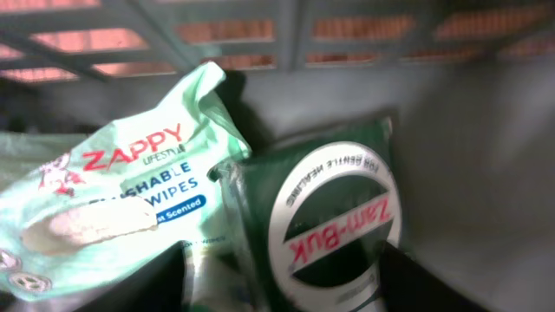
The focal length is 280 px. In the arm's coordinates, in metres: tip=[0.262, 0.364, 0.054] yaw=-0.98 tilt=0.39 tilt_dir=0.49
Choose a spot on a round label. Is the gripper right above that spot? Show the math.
Round label: at (336, 211)
Going straight down, the gripper lands at: (276, 256)
Gap right in the image ≈ 0.019 m
Gap up in the image ≈ 0.016 m
Image right, in the arm's axes = (cos(yaw), sin(yaw)) = (cos(-0.98), sin(-0.98)) = (0.557, -0.830)
Image up, in the arm's axes = (-sin(yaw), cos(yaw)) = (0.830, 0.557)
Move = gap right × image right + gap up × image up = 0.019 × (0.557, -0.830) + 0.016 × (0.830, 0.557) = (0.024, -0.007) m
Goal = tip + move = (0.262, 0.364) + (0.024, -0.007) = (0.286, 0.357) m
Distance to move = √(0.024² + (-0.007)²) = 0.025 m
Lined up (within 0.02 m)? 0.025 ≥ 0.02, so no
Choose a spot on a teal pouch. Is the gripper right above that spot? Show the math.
Teal pouch: at (122, 198)
Going straight down, the gripper lands at: (276, 256)
Gap right in the image ≈ -0.051 m
Gap up in the image ≈ 0.020 m
Image right, in the arm's axes = (cos(yaw), sin(yaw)) = (cos(-0.98), sin(-0.98)) = (0.557, -0.830)
Image up, in the arm's axes = (-sin(yaw), cos(yaw)) = (0.830, 0.557)
Move = gap right × image right + gap up × image up = -0.051 × (0.557, -0.830) + 0.020 × (0.830, 0.557) = (-0.012, 0.053) m
Goal = tip + move = (0.262, 0.364) + (-0.012, 0.053) = (0.250, 0.417) m
Distance to move = √((-0.012)² + 0.053²) = 0.054 m
Lined up (within 0.02 m)? 0.054 ≥ 0.02, so no
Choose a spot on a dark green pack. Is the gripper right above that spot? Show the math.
Dark green pack: at (310, 194)
Going straight down, the gripper lands at: (276, 256)
Gap right in the image ≈ 0.011 m
Gap up in the image ≈ 0.023 m
Image right, in the arm's axes = (cos(yaw), sin(yaw)) = (cos(-0.98), sin(-0.98)) = (0.557, -0.830)
Image up, in the arm's axes = (-sin(yaw), cos(yaw)) = (0.830, 0.557)
Move = gap right × image right + gap up × image up = 0.011 × (0.557, -0.830) + 0.023 × (0.830, 0.557) = (0.025, 0.004) m
Goal = tip + move = (0.262, 0.364) + (0.025, 0.004) = (0.287, 0.368) m
Distance to move = √(0.025² + 0.004²) = 0.025 m
Lined up (within 0.02 m)? 0.025 ≥ 0.02, so no
